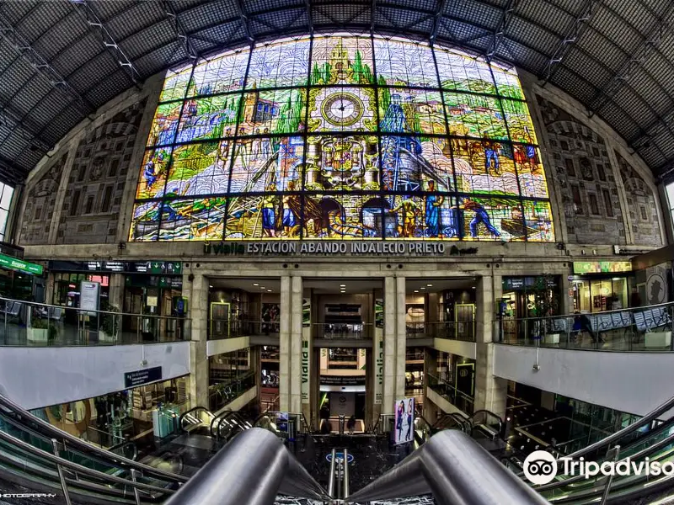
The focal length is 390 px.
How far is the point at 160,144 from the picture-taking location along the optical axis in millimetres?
25693

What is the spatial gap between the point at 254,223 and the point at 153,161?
8575mm

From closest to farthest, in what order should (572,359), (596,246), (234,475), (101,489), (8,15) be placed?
(234,475)
(101,489)
(572,359)
(8,15)
(596,246)

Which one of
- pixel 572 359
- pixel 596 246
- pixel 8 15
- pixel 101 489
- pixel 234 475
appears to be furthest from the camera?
pixel 596 246

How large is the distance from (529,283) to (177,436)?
20.0 metres

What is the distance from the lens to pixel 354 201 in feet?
76.2

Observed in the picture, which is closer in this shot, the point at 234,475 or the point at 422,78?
the point at 234,475

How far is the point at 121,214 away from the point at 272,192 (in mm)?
9842

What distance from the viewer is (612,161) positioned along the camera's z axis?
27.0 m

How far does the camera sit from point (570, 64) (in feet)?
85.8

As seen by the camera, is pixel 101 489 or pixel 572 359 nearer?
pixel 101 489

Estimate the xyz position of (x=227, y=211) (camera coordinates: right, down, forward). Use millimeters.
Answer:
(-6714, -2494, 23504)

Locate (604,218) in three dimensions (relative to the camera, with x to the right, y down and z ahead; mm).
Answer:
(17380, -2218, 25249)

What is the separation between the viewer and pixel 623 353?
11.0 m

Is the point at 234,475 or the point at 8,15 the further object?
the point at 8,15

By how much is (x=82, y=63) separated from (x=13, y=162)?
8.56m

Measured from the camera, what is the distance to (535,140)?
84.9ft

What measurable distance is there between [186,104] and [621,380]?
27755 mm

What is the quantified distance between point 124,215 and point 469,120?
2311cm

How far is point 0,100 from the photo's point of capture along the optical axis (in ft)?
76.2

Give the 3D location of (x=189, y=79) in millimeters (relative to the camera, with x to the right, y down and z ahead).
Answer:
(-10511, -12374, 27501)

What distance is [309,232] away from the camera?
74.6 feet

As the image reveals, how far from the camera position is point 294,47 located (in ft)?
90.2
